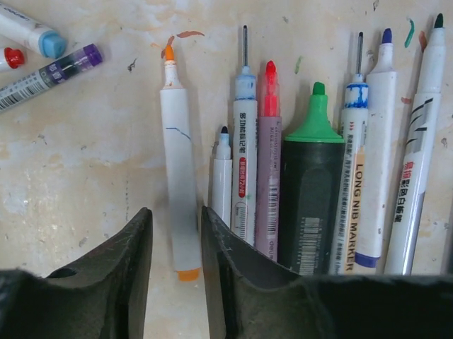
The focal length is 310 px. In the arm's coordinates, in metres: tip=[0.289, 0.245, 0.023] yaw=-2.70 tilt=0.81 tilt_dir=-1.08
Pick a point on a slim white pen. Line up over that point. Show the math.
Slim white pen: pixel (426, 102)
Where the gripper would land: (177, 213)
Error right in the picture: about 0.115 m
Error up in the picture: about 0.053 m
Picture right, in the arm's axes = (cos(yaw), sin(yaw)) = (cos(-2.70), sin(-2.70)) = (-0.904, -0.427)
Picture up, in the arm's axes = (-sin(yaw), cos(yaw)) = (0.427, -0.904)
Move = error right * picture right + error up * picture up = 0.115 * (-0.904, -0.427) + 0.053 * (0.427, -0.904) = (-0.081, -0.097) m
Goal = tip + move = (0.289, 0.245) + (-0.081, -0.097) = (0.208, 0.148) m
Distance to move = sqrt((-0.081)^2 + (-0.097)^2) = 0.126 m
Lined up to begin with (within 0.02 m)? 0.126 >= 0.02, so no
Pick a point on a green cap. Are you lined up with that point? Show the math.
Green cap: pixel (316, 132)
Where the gripper would land: (177, 213)
Error right in the picture: about 0.063 m
Error up in the picture: about 0.039 m
Picture right, in the arm's axes = (cos(yaw), sin(yaw)) = (cos(-2.70), sin(-2.70)) = (-0.904, -0.427)
Picture up, in the arm's axes = (-sin(yaw), cos(yaw)) = (0.427, -0.904)
Move = error right * picture right + error up * picture up = 0.063 * (-0.904, -0.427) + 0.039 * (0.427, -0.904) = (-0.040, -0.062) m
Goal = tip + move = (0.289, 0.245) + (-0.040, -0.062) = (0.249, 0.183) m
Distance to move = sqrt((-0.040)^2 + (-0.062)^2) = 0.074 m
Lined up (within 0.02 m)? 0.074 >= 0.02, so no
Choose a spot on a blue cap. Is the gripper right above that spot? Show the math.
Blue cap: pixel (53, 44)
Where the gripper would land: (177, 213)
Error right in the picture: about -0.058 m
Error up in the picture: about 0.079 m
Picture right, in the arm's axes = (cos(yaw), sin(yaw)) = (cos(-2.70), sin(-2.70)) = (-0.904, -0.427)
Picture up, in the arm's axes = (-sin(yaw), cos(yaw)) = (0.427, -0.904)
Move = error right * picture right + error up * picture up = -0.058 * (-0.904, -0.427) + 0.079 * (0.427, -0.904) = (0.086, -0.047) m
Goal = tip + move = (0.289, 0.245) + (0.086, -0.047) = (0.375, 0.198) m
Distance to move = sqrt(0.086^2 + (-0.047)^2) = 0.098 m
Lined up (within 0.02 m)? 0.098 >= 0.02, so no
